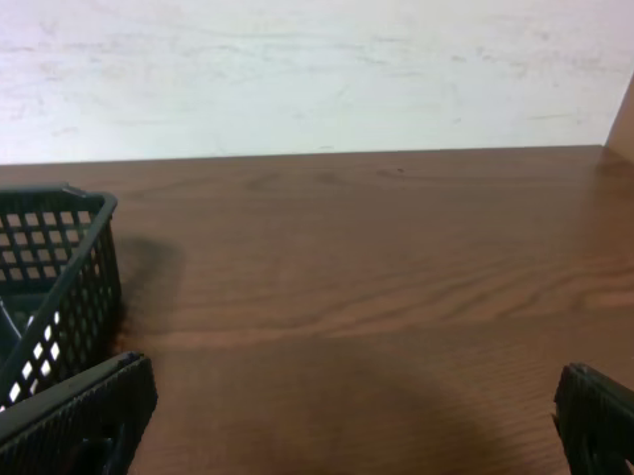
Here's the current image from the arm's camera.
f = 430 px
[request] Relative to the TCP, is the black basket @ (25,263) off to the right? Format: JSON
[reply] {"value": false}
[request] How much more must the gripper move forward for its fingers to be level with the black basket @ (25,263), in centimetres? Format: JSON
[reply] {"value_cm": 21.3}
